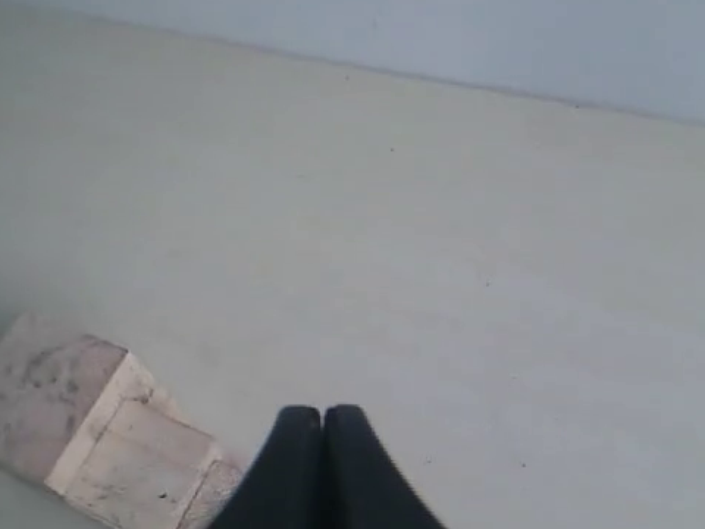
closer to camera (the surface at (176, 116) vs the surface at (599, 21)): the surface at (599, 21)
range the surface at (229, 324) to the surface at (476, 459): 7.1 inches
the surface at (354, 519) depth: 3.3 inches
